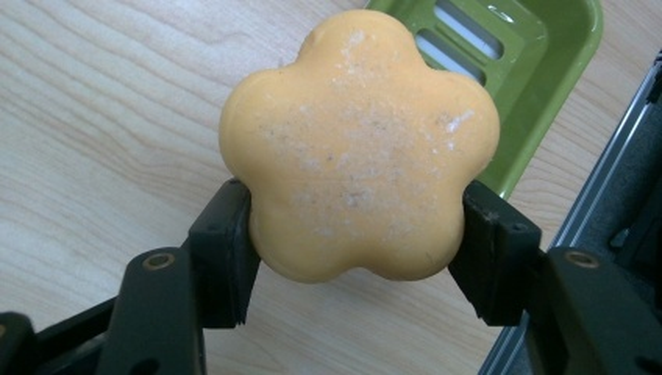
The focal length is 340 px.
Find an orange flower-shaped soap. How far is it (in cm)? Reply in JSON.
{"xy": [359, 130], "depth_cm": 7.1}
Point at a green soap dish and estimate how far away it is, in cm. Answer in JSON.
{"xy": [520, 42], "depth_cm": 17.0}
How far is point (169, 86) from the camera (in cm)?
15.3
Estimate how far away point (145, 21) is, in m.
0.150
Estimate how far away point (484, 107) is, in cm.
7.4
